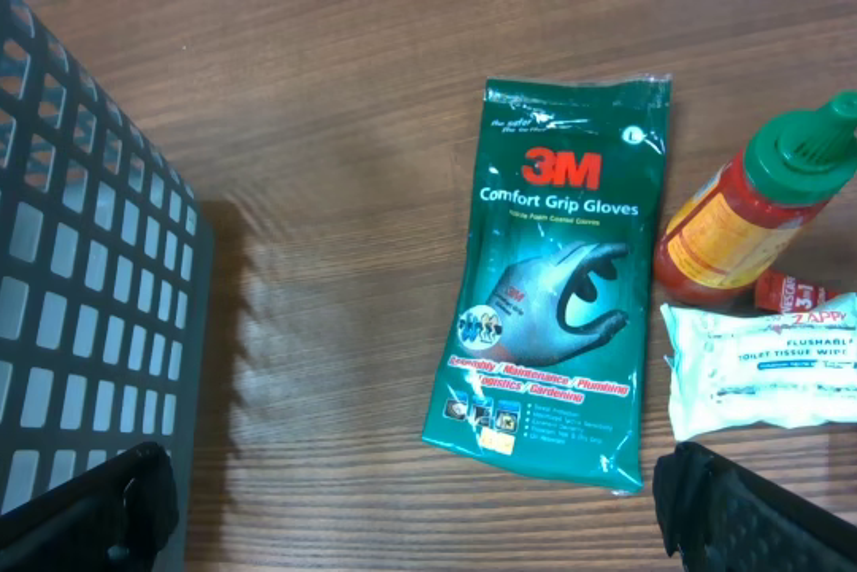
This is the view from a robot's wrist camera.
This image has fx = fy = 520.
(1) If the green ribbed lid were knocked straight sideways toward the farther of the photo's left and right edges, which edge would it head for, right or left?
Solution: left
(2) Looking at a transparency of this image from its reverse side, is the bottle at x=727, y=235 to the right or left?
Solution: left
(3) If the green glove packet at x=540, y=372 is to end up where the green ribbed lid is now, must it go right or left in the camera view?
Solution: right
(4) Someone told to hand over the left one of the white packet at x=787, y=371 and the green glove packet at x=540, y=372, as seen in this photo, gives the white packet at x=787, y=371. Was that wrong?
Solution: yes
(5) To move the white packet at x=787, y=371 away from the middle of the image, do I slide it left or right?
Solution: right
